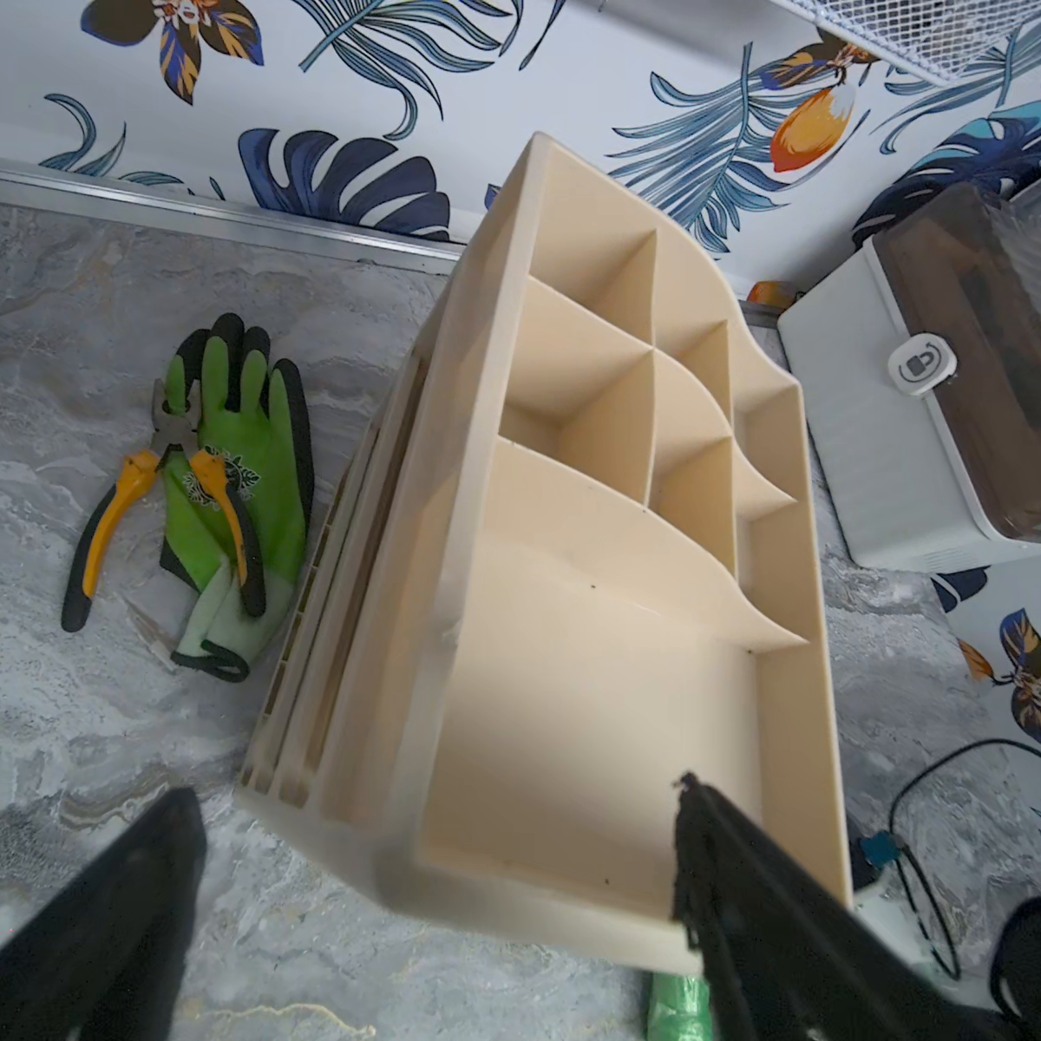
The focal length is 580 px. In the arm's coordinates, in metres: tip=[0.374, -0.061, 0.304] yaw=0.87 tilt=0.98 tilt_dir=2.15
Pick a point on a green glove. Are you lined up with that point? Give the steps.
Green glove: at (238, 470)
Spot straight below the gripper: (429, 819)
Offset right in the picture ≈ -0.034 m
Offset up in the picture ≈ 0.189 m
Picture right, in the arm's axes = (cos(yaw), sin(yaw)) = (cos(0.87), sin(0.87)) = (0.645, 0.764)
Picture up, in the arm's axes = (-sin(yaw), cos(yaw)) = (-0.764, 0.645)
Move = offset right × picture right + offset up × picture up = -0.034 × (0.645, 0.764) + 0.189 × (-0.764, 0.645) = (-0.166, 0.096) m
New position = tip + move = (0.374, -0.061) + (-0.166, 0.096) = (0.208, 0.035) m
Length of the move = √((-0.166)² + 0.096²) = 0.192 m
Lined up (within 0.02 m)? 0.192 ≥ 0.02, so no
